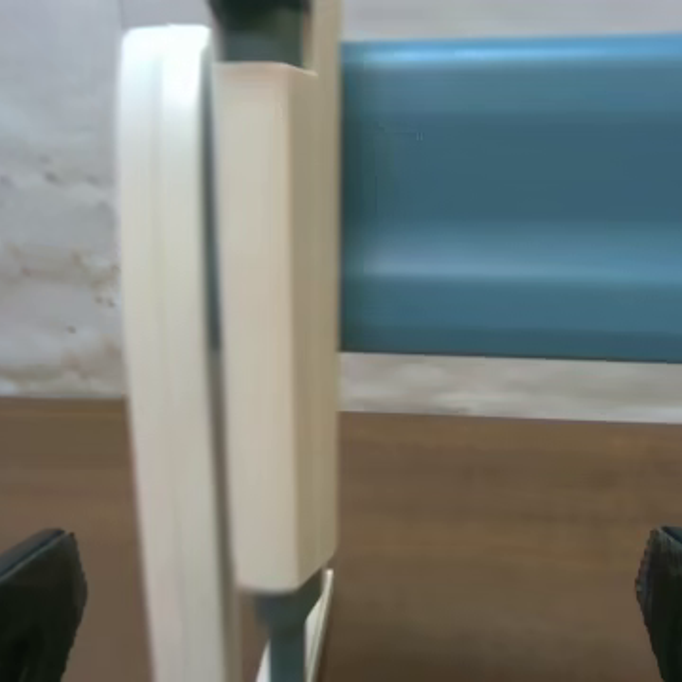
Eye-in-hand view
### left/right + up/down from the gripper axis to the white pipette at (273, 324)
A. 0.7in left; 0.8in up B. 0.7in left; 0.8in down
A

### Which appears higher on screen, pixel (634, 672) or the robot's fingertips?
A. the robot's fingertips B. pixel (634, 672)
A

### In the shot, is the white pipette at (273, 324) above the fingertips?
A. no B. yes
B

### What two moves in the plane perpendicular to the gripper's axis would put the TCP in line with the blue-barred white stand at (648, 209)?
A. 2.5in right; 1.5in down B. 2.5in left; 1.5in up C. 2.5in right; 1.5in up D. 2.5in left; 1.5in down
C

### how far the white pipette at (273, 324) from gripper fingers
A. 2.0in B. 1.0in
A

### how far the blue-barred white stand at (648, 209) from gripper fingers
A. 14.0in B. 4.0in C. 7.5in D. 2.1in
B

